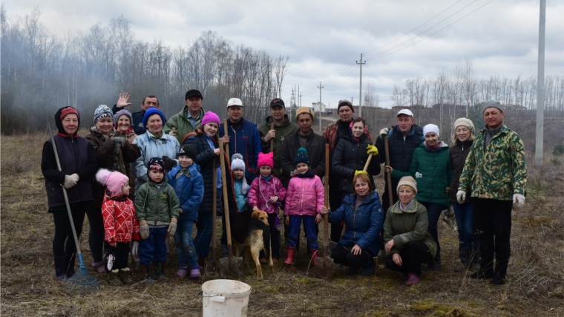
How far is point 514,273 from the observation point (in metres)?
4.89

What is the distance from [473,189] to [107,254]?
12.9 ft

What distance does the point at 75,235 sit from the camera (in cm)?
434

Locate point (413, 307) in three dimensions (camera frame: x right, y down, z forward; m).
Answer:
(1.21, 1.37, 3.99)

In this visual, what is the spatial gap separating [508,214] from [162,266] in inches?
147

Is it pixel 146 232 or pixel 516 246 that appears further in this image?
pixel 516 246

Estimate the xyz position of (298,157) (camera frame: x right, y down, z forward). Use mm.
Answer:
(202, -18, 5250)

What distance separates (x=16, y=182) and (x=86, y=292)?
7897 millimetres

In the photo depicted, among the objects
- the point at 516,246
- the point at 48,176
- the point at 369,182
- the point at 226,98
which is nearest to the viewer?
the point at 48,176

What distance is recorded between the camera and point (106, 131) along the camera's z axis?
4.83m

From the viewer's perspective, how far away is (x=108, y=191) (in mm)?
4469

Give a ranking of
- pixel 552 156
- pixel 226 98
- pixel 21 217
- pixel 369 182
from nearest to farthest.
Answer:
pixel 369 182 → pixel 21 217 → pixel 552 156 → pixel 226 98

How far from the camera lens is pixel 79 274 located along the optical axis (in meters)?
4.22

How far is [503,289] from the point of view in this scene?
4453 mm

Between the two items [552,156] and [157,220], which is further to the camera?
[552,156]

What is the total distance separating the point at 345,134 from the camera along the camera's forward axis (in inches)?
220

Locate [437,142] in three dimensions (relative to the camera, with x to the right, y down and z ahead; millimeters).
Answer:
(1889, -198, 5285)

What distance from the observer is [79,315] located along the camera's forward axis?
3604 millimetres

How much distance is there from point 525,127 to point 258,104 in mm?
22797

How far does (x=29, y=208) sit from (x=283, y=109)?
5638 millimetres

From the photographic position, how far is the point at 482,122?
17031mm

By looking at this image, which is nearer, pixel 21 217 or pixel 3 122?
pixel 21 217

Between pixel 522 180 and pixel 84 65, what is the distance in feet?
85.6
